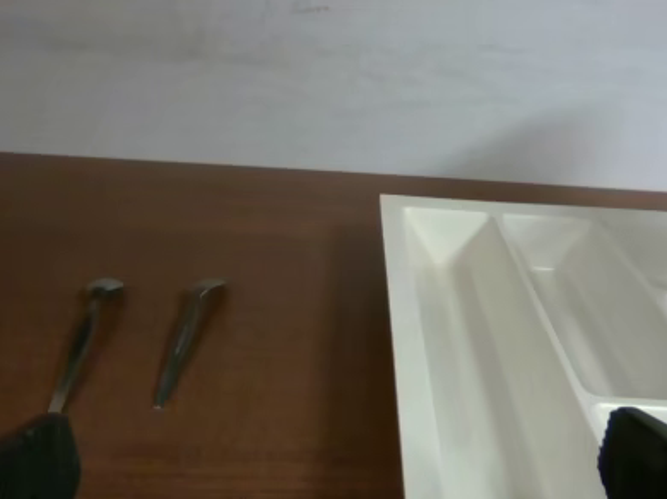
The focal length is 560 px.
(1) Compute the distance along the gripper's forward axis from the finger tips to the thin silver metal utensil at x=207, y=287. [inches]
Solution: About 11.4 inches.
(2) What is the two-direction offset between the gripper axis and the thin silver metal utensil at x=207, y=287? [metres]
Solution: 0.103 metres to the left, 0.141 metres down.
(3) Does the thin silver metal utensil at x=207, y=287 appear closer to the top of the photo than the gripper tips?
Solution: Yes.
